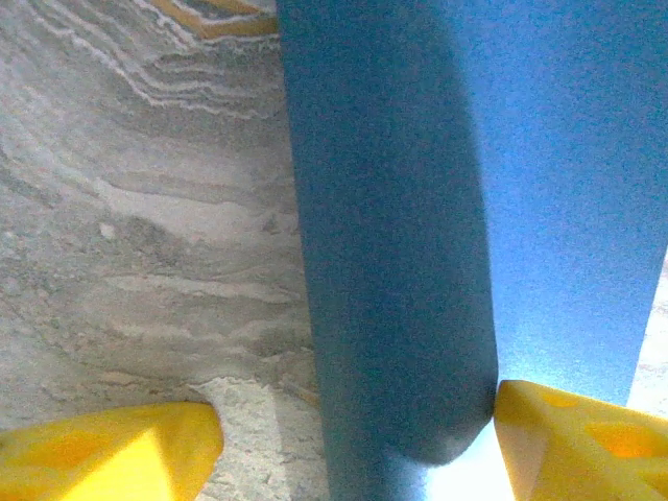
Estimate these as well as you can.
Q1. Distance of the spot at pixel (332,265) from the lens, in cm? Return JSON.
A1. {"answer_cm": 7.6}

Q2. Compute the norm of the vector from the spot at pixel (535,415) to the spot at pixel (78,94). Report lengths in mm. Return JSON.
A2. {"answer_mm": 94}

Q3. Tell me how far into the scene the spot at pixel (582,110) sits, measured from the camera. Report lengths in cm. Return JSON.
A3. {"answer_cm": 7.5}

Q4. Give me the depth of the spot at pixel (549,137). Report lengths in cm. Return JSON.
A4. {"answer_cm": 7.6}

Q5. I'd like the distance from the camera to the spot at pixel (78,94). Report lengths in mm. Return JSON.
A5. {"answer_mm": 61}

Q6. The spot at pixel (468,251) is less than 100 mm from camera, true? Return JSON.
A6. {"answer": true}

